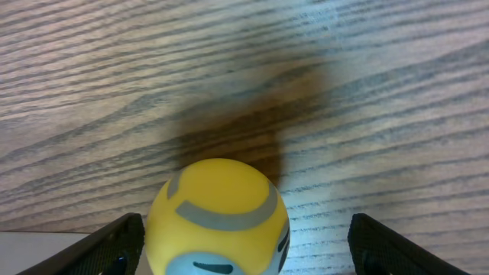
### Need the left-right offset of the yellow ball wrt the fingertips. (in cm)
0.7 left

